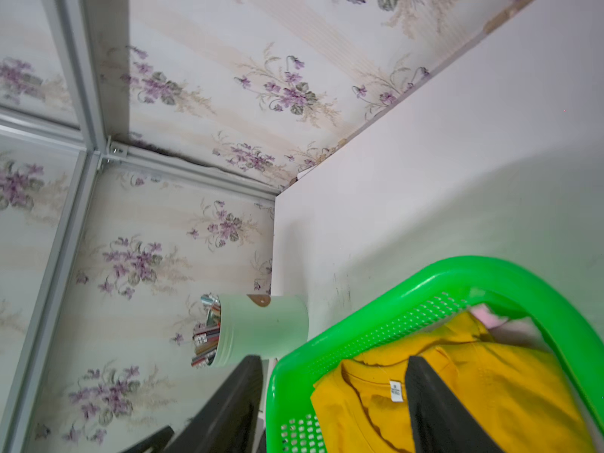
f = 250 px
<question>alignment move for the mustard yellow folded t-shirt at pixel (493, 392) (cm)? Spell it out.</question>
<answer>twelve centimetres to the right / ten centimetres down</answer>
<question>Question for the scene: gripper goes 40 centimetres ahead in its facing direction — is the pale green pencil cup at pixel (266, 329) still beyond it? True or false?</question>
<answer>false</answer>
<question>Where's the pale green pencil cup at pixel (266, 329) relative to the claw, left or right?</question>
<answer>left</answer>
